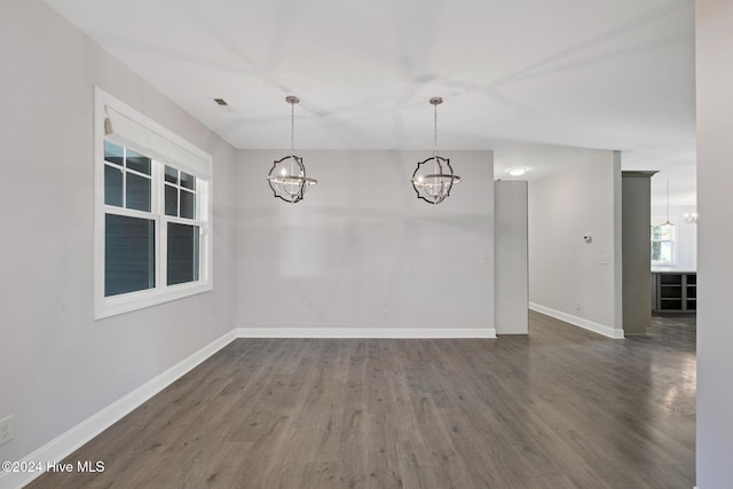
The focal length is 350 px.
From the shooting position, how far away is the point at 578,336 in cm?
525

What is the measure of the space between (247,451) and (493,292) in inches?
158

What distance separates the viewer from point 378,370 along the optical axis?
3.78 metres

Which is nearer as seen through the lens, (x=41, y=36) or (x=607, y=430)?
(x=41, y=36)

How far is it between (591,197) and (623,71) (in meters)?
3.20

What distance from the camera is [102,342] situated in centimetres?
254

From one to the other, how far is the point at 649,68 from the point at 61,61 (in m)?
4.23

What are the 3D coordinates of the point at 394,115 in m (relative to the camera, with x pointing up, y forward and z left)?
(1.40, 3.82, -0.30)

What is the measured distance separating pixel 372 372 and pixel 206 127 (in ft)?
11.2

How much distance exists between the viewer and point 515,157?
5.55 m

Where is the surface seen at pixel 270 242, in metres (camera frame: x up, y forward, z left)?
(0.03, 5.21, 1.41)

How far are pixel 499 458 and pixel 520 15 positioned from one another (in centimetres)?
275

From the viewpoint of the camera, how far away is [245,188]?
5.21 meters

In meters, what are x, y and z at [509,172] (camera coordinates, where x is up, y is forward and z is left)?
(1.29, 6.34, -2.55)

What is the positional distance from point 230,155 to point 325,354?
3053 mm

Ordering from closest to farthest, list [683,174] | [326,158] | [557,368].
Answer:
[557,368], [326,158], [683,174]

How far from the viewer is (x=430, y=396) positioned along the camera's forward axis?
3104 mm

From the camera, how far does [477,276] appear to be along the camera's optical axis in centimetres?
523

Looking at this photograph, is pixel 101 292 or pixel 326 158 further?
pixel 326 158

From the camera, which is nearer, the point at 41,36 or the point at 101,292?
the point at 41,36

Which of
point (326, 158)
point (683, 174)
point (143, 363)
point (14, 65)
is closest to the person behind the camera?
point (14, 65)

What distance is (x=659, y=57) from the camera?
2.69 metres

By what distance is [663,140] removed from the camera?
4.67m
